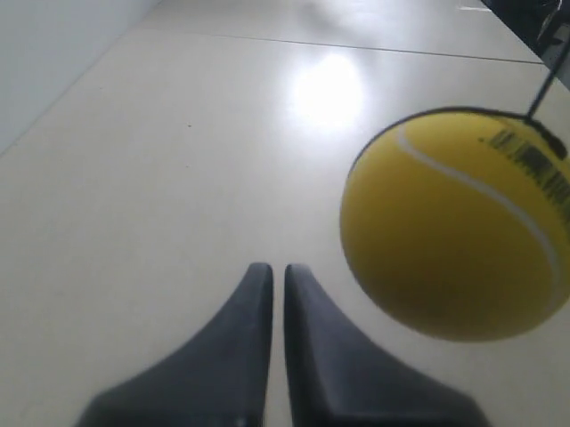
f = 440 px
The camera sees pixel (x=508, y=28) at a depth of 31.8 inches.
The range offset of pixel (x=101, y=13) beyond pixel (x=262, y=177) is 6.4 inches.
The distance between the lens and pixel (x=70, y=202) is 14.5 inches.
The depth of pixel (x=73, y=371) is 10.4 inches.
